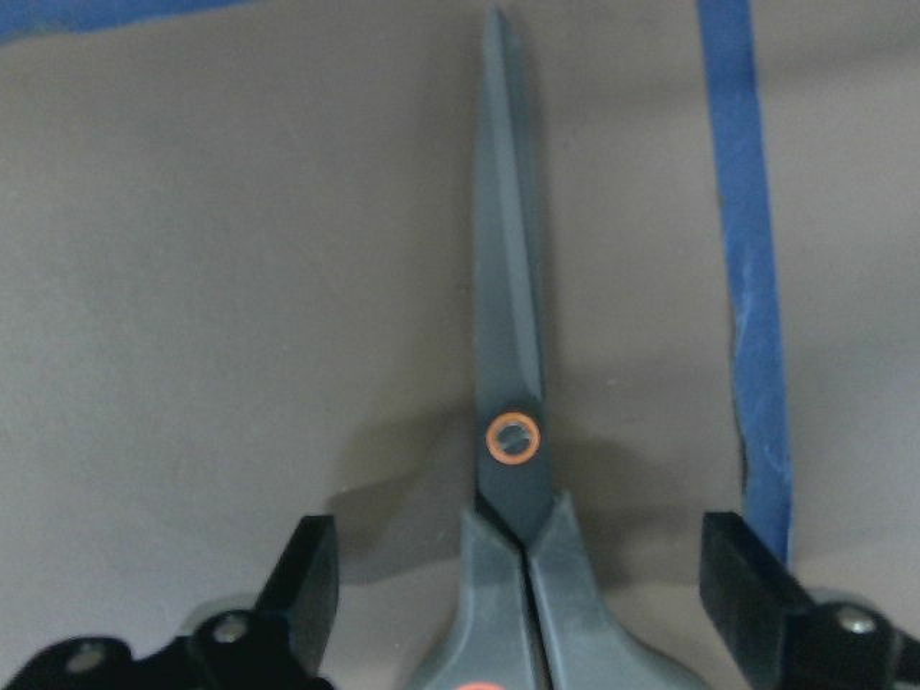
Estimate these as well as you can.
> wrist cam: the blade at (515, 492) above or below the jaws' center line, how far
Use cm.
Around 2.9 cm up, I think.
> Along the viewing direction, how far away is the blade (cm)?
The blade sits about 14.2 cm away.
